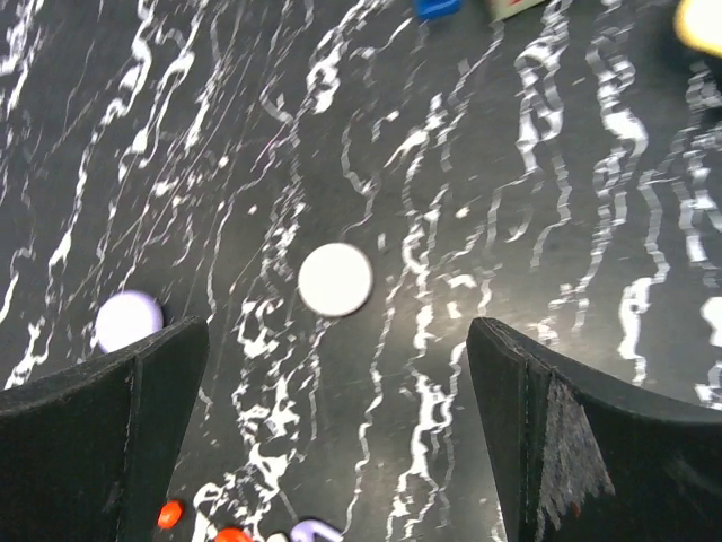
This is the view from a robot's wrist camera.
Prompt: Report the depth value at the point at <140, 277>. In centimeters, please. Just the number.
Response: 34.6

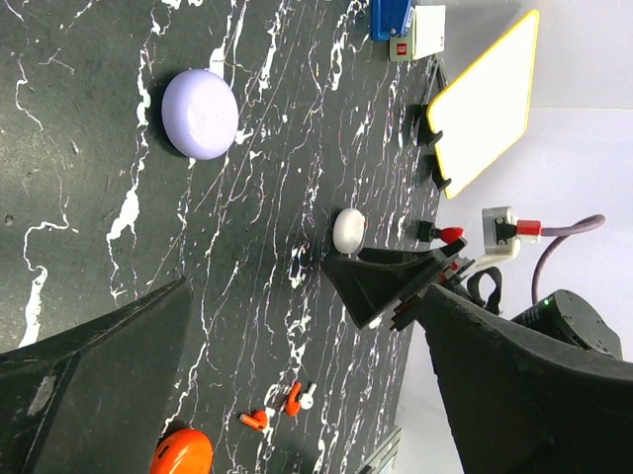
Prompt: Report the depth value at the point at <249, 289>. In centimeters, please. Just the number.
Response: 30.7

